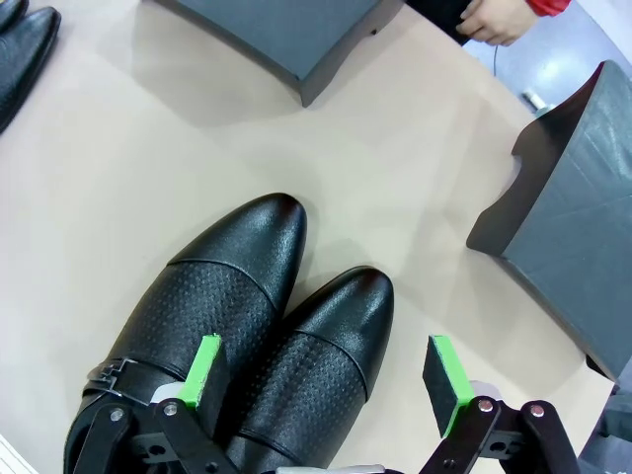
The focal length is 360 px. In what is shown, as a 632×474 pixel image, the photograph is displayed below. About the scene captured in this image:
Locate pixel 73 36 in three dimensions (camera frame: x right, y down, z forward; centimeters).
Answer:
(-24.8, -21.2, 25.8)

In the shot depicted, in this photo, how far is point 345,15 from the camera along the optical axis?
0.717 feet

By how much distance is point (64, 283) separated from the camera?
0.762ft

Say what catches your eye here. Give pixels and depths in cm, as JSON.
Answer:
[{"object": "similar block", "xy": [573, 248], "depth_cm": 22.8}, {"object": "stand", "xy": [287, 30], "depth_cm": 21.9}]

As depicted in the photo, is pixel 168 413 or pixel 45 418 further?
pixel 45 418

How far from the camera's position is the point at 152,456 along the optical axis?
85mm

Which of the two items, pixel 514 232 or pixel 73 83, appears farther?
pixel 73 83

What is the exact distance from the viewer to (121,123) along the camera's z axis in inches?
10.12

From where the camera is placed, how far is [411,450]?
10.17 inches

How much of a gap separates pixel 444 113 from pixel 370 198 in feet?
0.39

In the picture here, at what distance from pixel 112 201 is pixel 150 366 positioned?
0.14m

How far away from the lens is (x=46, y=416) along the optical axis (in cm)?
21.2

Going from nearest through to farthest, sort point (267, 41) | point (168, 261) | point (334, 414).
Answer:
point (334, 414) < point (267, 41) < point (168, 261)

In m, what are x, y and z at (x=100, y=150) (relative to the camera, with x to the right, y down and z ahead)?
(-0.179, -0.077, 0.251)

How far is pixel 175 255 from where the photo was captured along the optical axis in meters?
0.25

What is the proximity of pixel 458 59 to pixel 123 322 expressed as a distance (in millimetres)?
398

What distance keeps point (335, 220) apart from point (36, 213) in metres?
0.25

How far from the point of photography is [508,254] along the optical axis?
0.23 meters
